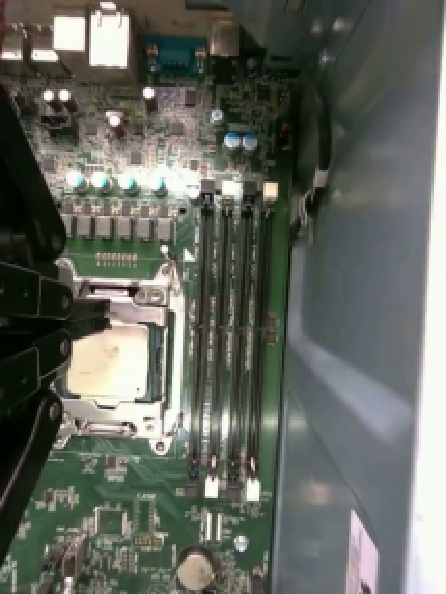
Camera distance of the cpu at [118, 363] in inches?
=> 7.6 inches
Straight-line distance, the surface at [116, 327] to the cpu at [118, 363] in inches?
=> 0.7 inches
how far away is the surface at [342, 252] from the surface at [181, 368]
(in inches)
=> 4.3 inches
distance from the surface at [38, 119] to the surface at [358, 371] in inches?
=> 7.9 inches
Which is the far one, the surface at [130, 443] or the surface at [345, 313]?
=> the surface at [130, 443]
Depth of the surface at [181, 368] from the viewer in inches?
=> 7.8 inches
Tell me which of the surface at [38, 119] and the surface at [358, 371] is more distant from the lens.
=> the surface at [38, 119]
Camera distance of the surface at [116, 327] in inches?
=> 7.6 inches
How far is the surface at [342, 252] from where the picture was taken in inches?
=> 5.0 inches
